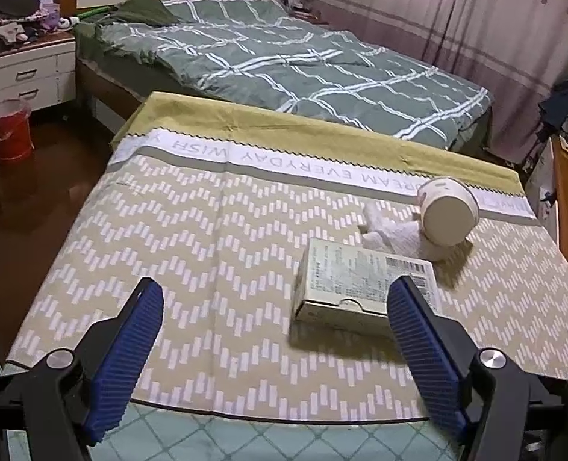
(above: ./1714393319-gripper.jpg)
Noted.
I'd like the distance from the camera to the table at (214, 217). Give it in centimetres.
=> 35.5 centimetres.
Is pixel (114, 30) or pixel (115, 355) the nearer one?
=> Pixel (115, 355).
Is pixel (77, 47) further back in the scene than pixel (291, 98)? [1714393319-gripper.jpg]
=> Yes.
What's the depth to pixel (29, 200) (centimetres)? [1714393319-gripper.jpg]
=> 128.7 centimetres.
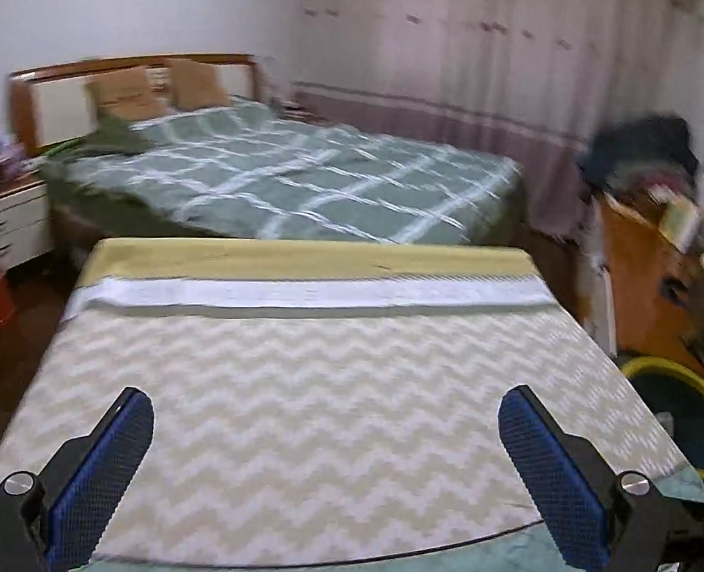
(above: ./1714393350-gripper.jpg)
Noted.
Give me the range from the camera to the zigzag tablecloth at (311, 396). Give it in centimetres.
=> 35.5 centimetres.
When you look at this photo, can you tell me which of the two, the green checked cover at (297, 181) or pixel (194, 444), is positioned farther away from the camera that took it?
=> The green checked cover at (297, 181).
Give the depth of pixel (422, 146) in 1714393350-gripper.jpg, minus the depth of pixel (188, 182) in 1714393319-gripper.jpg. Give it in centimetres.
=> 192.0 centimetres.
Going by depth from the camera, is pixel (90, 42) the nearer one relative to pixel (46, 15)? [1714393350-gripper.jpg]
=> No.
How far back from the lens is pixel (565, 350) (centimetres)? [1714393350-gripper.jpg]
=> 44.9 centimetres.
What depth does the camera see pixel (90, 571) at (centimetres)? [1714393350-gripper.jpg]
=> 18.1 centimetres.
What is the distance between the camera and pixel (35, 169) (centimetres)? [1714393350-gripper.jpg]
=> 161.9 centimetres.
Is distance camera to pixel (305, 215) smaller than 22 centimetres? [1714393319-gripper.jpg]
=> No.
